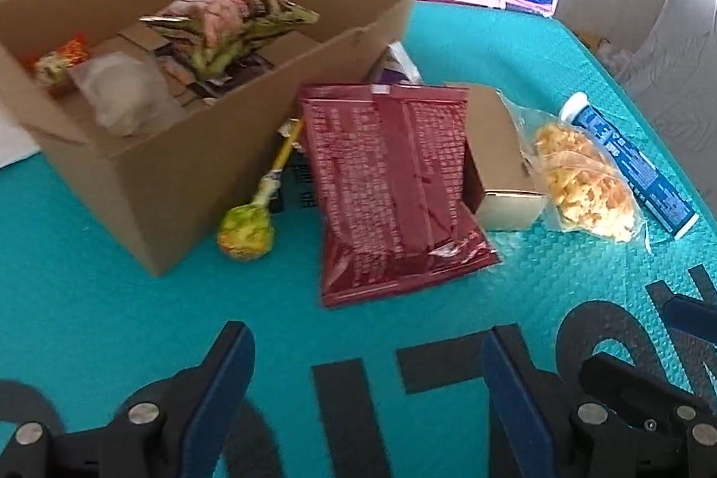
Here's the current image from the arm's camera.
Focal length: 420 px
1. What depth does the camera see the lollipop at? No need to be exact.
That's 19 centimetres.
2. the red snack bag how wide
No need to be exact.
Best guess: 8 centimetres.
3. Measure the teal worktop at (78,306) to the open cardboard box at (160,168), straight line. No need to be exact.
I'd say 10 centimetres.
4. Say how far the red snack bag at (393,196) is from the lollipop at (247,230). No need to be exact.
7 centimetres
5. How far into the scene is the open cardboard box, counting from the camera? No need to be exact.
Looks like 15 centimetres.
